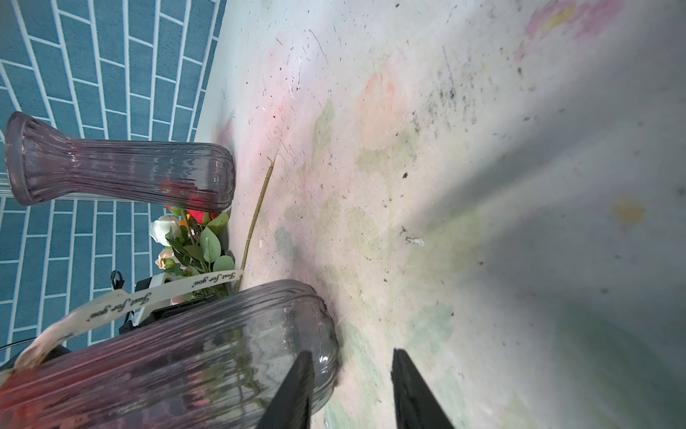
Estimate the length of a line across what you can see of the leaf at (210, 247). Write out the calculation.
Real size ≈ 5.1 cm
Endpoints: (207, 228), (213, 261)
Size in the image = √((213 - 207)² + (261 - 228)²) = 34 px
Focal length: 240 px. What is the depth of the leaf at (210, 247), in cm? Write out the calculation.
Depth = focal length · real size / size in the image = 240 · 5.1 / 34 = 36.0 cm
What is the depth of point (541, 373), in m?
0.098
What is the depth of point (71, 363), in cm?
14.1
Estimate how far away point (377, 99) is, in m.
0.162
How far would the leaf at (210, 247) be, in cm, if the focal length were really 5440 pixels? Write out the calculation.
Depth = focal length · real size / size in the image = 5440 · 5.1 / 34 = 816.0 cm
